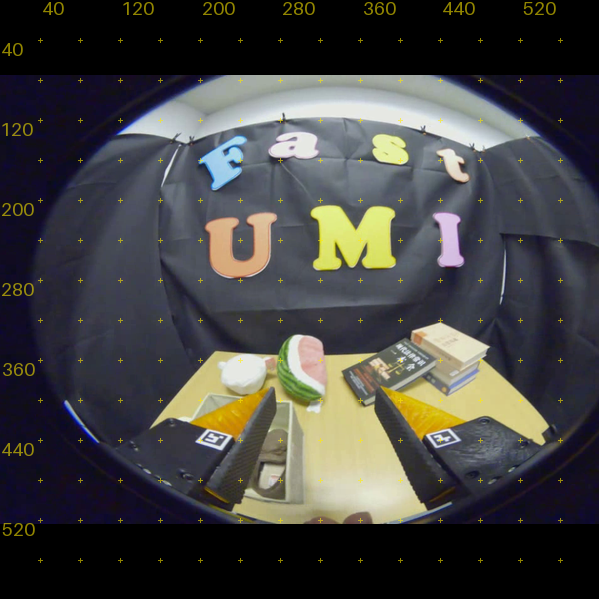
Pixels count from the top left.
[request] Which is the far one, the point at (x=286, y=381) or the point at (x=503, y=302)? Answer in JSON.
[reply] {"estimate": "point at (x=503, y=302)"}
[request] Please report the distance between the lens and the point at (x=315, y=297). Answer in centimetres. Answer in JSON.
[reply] {"estimate_cm": 82.7}
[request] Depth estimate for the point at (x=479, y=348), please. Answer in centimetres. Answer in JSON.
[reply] {"estimate_cm": 42.0}
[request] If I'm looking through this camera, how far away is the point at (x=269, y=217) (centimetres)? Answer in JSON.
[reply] {"estimate_cm": 79.8}
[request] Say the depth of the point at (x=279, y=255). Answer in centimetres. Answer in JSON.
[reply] {"estimate_cm": 82.2}
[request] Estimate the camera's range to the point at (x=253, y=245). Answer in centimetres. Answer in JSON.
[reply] {"estimate_cm": 82.8}
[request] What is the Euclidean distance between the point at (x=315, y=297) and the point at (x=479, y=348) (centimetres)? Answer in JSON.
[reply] {"estimate_cm": 67.0}
